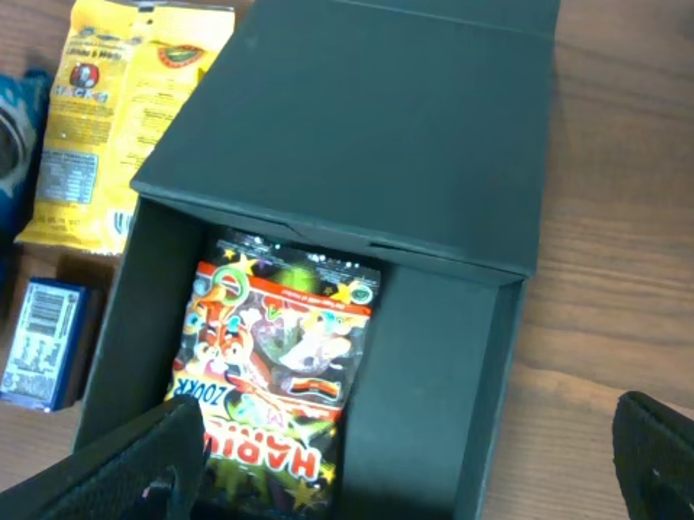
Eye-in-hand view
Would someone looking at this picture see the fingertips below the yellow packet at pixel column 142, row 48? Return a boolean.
True.
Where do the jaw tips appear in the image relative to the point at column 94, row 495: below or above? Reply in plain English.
In the image, the jaw tips are above the point at column 94, row 495.
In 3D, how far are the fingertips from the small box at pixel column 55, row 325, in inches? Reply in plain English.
The small box at pixel column 55, row 325 lies roughly 11.2 inches from the fingertips.
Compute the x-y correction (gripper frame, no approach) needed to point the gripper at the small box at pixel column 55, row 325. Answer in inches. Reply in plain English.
To line the gripper up with the small box at pixel column 55, row 325 in its own frame, it should move 8.3 inches left and 3.3 inches down.
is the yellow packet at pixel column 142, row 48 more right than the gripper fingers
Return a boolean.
False
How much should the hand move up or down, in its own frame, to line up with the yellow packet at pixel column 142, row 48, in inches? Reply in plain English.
The TCP, moving up or down in the gripper's own frame to center on the yellow packet at pixel column 142, row 48, needs to go 2.7 inches up.
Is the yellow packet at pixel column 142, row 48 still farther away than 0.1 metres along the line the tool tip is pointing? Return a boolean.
True
